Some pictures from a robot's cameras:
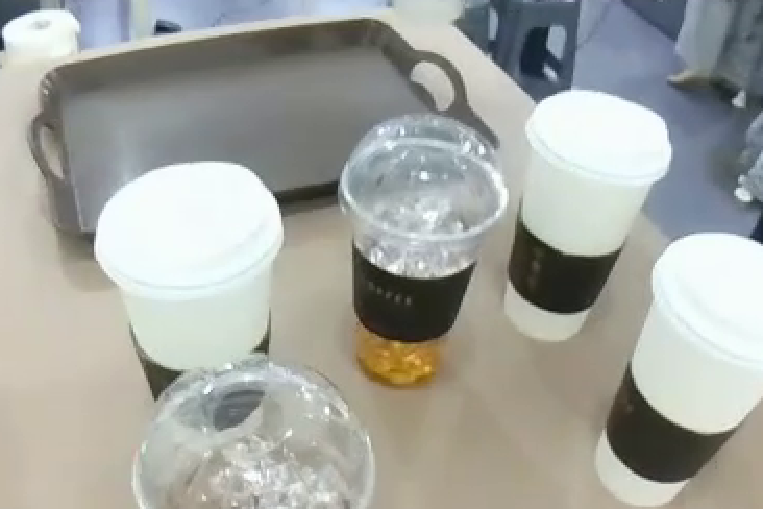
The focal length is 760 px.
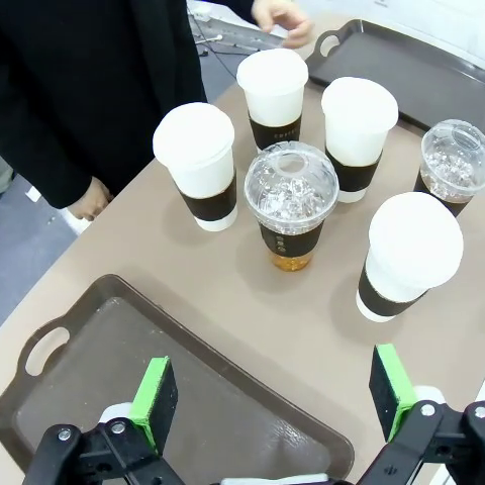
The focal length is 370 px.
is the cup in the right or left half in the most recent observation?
Right

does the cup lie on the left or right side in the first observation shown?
Right

